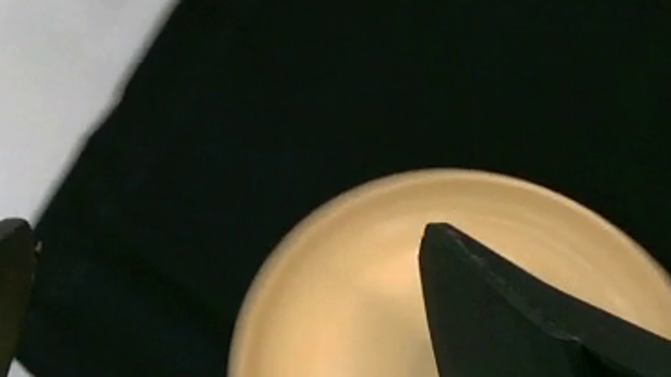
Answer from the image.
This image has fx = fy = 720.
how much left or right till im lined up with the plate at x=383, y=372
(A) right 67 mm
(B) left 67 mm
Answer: A
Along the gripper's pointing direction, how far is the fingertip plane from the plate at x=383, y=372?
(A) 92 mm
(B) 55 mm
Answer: B
